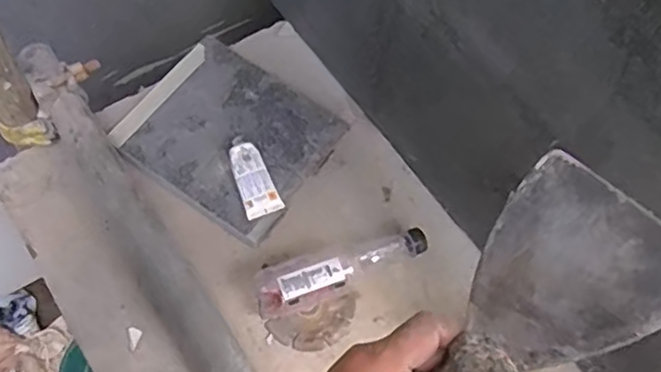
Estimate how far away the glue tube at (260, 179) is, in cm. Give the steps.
Opposite edges: (238, 139), (266, 216)
Real size ≈ 9.9 cm
Apparent size = √((266 - 238)² + (216 - 139)²) = 82 px
Focal length ≈ 620 px
Distance = focal length × real size / apparent size = 620 × 9.9 / 82 = 74.9 cm
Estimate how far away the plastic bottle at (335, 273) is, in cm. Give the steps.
Opposite edges: (255, 292), (428, 247)
Real size ≈ 20.0 cm
Apparent size = √((428 - 255)² + (292 - 247)²) = 179 px
Distance = focal length × real size / apparent size = 620 × 20.0 / 179 = 69.3 cm
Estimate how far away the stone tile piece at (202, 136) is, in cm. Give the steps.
Opposite edges: (155, 84), (301, 186)
Real size ≈ 22.6 cm
Apparent size = √((301 - 155)² + (186 - 84)²) = 178 px
Distance = focal length × real size / apparent size = 620 × 22.6 / 178 = 78.7 cm
